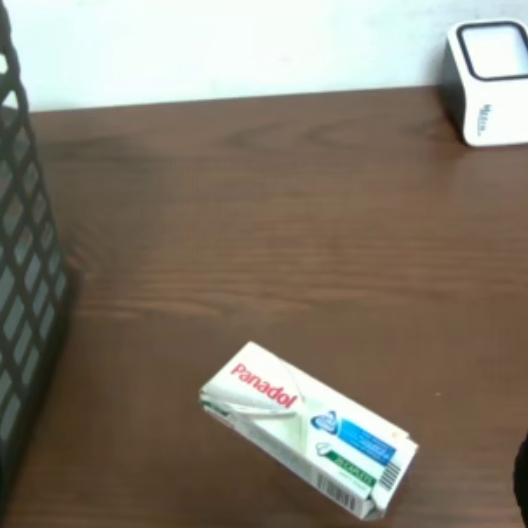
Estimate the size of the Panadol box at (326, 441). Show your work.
Actual size ≈ 12.7 cm
Edges: (215, 376), (398, 484)
Size in pixels = sqrt((398 - 215)^2 + (484 - 376)^2) = 212 px
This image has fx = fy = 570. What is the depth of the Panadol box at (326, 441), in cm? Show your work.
Depth = focal length * actual size / size in pixels = 570 * 12.7 / 212 = 34.1 cm
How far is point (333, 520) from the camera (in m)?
0.319
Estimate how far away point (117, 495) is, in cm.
33.5
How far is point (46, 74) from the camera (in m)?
0.667
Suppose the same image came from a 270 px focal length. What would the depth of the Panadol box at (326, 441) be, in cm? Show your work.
Depth = focal length * actual size / size in pixels = 270 * 12.7 / 212 = 16.2 cm
